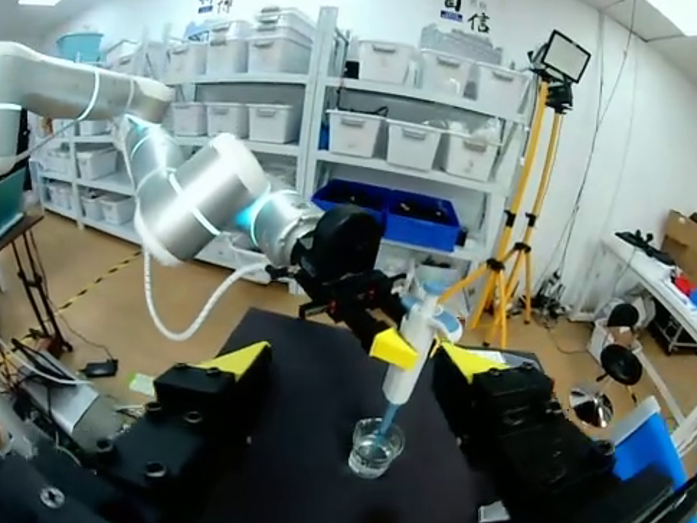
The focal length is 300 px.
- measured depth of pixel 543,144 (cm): 175
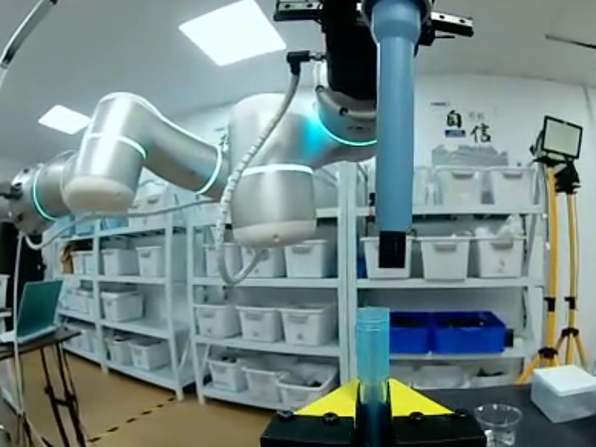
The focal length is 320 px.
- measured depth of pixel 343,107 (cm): 29
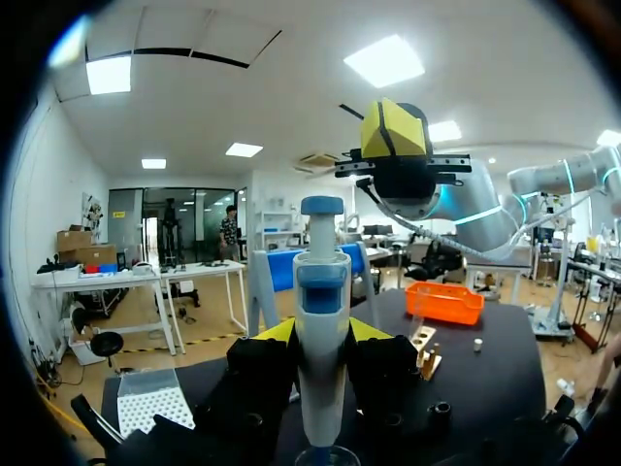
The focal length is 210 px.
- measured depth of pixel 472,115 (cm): 183
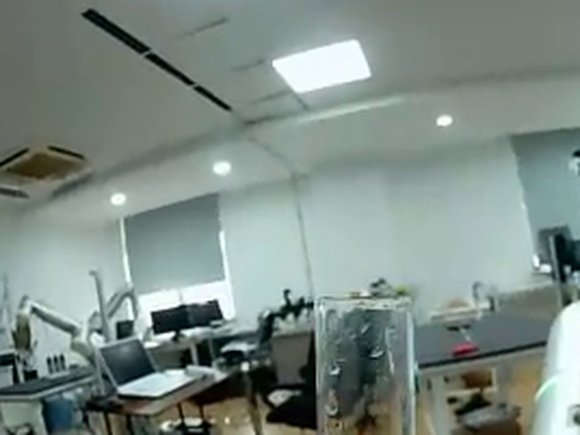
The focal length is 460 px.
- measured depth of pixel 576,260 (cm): 435
